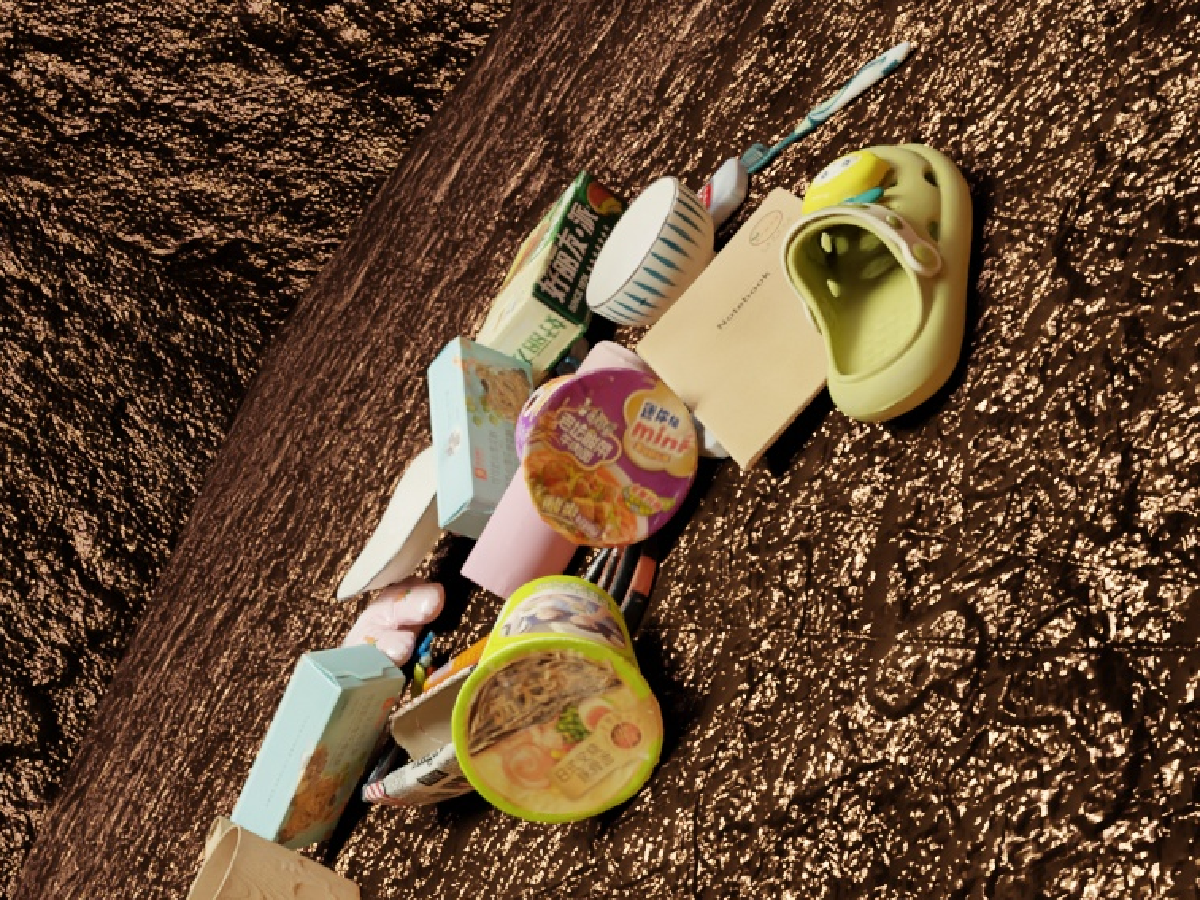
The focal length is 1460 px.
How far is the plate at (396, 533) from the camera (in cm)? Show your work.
Opposite edges: (431, 447), (344, 600)
True size ≈ 15.2 cm
Size in the image = √((431 - 344)² + (600 - 447)²) = 176 px
Depth = focal length × true size / size in the image = 1460 × 15.2 / 176 = 126.1 cm
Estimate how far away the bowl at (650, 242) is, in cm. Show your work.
Opposite edges: (697, 197), (594, 313)
True size ≈ 11.8 cm
Size in the image = √((697 - 594)² + (313 - 197)²) = 155 px
Depth = focal length × true size / size in the image = 1460 × 11.8 / 155 = 111.1 cm
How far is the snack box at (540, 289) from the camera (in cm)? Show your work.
Opposite edges: (605, 187), (517, 358)
True size ≈ 17.5 cm
Size in the image = √((605 - 517)² + (358 - 187)²) = 192 px
Depth = focal length × true size / size in the image = 1460 × 17.5 / 192 = 133.1 cm
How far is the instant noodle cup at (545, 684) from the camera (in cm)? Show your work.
Opposite edges: (558, 575), (558, 823)
True size ≈ 14.0 cm
Size in the image = 823 - 575 = 248 px
Depth = focal length × true size / size in the image = 1460 × 14.0 / 248 = 82.4 cm
